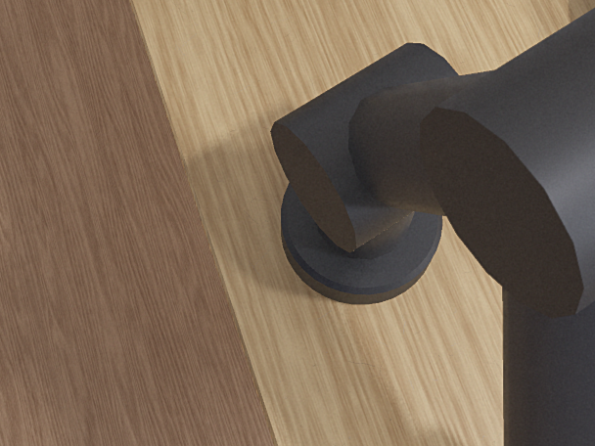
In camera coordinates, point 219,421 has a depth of 1347 mm.
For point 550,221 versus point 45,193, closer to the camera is point 550,221.
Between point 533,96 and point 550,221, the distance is 42 mm.
